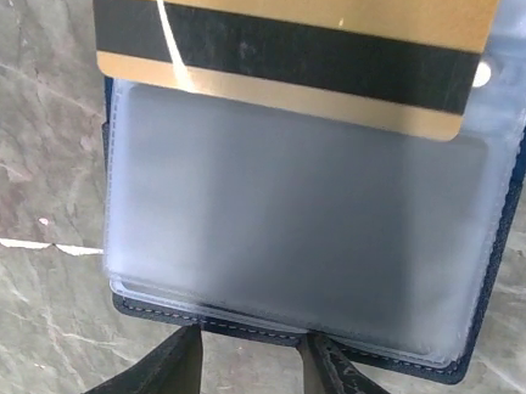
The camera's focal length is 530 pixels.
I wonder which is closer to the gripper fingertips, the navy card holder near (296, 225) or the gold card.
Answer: navy card holder
